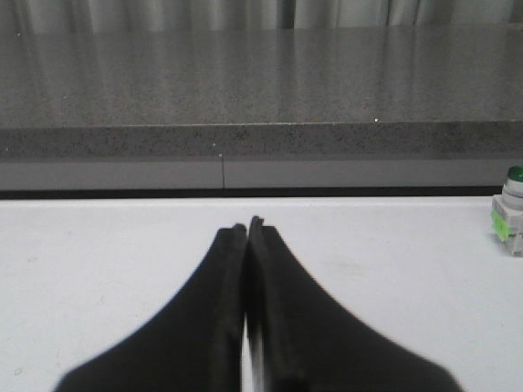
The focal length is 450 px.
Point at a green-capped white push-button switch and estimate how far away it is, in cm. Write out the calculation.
Location: (518, 211)
Edge pixels: (514, 167), (514, 254)
Size in pixels = 254 - 167 = 87 px
Actual size ≈ 8.4 cm
Depth = focal length * actual size / size in pixels = 450 * 8.4 / 87 = 43.4 cm
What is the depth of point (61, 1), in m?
1.114
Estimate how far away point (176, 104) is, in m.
0.581
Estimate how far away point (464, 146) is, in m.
0.499
